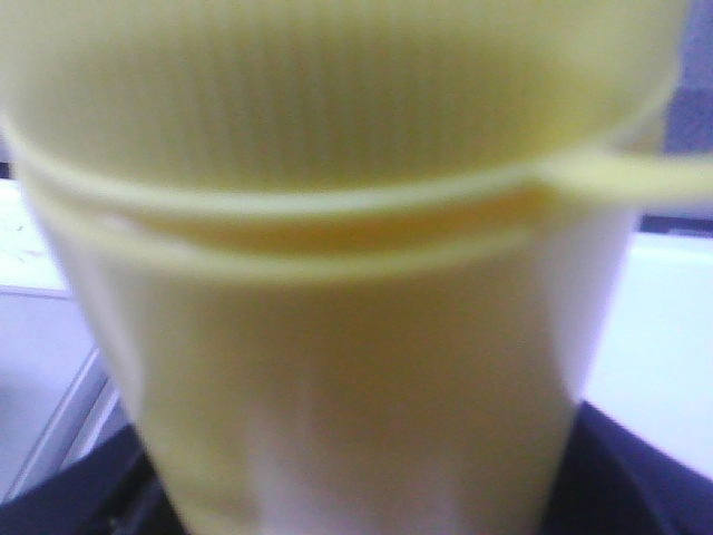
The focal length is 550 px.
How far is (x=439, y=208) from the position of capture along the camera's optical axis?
0.479 feet

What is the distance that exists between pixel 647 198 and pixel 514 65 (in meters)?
0.107

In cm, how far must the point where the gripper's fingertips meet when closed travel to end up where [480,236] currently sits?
5.1

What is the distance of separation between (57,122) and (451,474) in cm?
15.5

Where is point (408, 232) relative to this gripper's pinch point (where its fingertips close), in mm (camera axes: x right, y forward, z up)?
(9, 5, 37)

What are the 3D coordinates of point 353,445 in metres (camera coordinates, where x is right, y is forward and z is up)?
(0.000, 0.077, -0.027)

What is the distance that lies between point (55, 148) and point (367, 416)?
0.135 m

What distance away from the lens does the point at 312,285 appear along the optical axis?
81mm

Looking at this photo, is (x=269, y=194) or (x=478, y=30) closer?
(x=269, y=194)

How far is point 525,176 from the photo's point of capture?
15.9 centimetres

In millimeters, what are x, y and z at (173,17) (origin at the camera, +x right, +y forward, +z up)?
(-68, 209, 90)

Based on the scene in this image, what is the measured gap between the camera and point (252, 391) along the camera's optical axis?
0.070 meters

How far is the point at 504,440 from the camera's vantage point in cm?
7.4

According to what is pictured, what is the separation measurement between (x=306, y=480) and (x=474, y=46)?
124mm

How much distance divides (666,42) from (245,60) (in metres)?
0.141

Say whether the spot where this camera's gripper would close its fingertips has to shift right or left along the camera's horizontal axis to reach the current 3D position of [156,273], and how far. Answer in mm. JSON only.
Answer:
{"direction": "left", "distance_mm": 38}

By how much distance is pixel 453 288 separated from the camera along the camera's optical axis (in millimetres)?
99

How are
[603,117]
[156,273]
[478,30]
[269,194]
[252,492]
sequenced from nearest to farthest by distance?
[252,492] < [156,273] < [269,194] < [478,30] < [603,117]

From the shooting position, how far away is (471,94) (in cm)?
15.4

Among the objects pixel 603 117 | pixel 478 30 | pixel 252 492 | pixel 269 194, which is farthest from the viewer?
pixel 603 117

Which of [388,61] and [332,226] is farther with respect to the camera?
[388,61]

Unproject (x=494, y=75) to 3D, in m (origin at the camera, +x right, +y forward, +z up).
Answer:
(0.040, 0.158, 0.051)

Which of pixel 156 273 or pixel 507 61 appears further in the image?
pixel 507 61

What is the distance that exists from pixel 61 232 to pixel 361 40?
95 millimetres

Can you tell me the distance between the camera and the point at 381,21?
14.7cm

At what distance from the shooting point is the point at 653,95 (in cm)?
19.7

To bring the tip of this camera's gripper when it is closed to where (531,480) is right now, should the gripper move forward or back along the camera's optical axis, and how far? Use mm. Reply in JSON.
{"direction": "back", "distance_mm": 39}
